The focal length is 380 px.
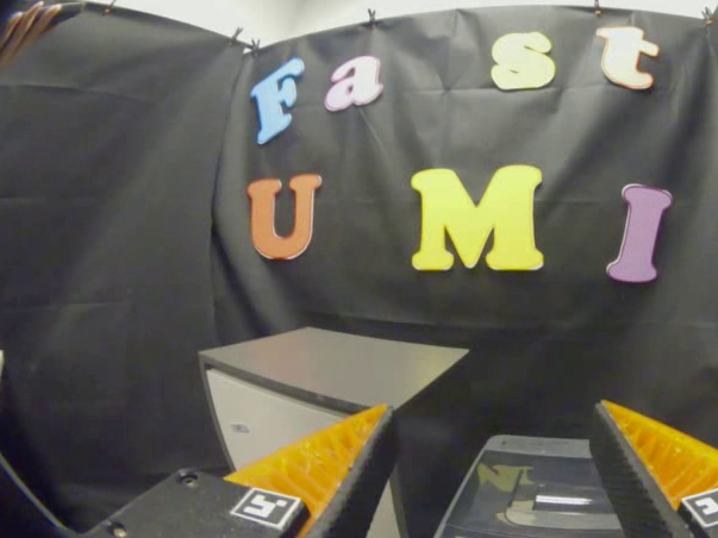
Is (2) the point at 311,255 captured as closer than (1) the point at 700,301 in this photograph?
No

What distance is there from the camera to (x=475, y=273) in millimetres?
991

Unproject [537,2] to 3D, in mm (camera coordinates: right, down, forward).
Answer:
(478, -1032, 875)

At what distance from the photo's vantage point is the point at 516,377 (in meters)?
0.968

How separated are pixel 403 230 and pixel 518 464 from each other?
75.3 centimetres

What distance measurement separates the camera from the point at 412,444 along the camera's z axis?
1.555 ft

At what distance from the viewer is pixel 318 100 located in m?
1.224

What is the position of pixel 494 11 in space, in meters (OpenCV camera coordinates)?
(0.339, -0.968, 0.921)

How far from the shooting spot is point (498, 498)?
0.504m

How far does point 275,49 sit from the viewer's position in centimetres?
134.3

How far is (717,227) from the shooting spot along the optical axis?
2.096 ft

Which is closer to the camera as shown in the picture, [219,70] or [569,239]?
[569,239]

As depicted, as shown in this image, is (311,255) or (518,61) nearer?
(518,61)

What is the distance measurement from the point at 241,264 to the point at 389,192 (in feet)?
2.055

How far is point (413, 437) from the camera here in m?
0.480

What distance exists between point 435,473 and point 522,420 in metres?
0.580

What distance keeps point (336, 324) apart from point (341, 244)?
0.936 feet

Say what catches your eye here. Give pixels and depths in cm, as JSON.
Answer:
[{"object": "grey box-like cabinet", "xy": [322, 387], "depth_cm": 50.1}]
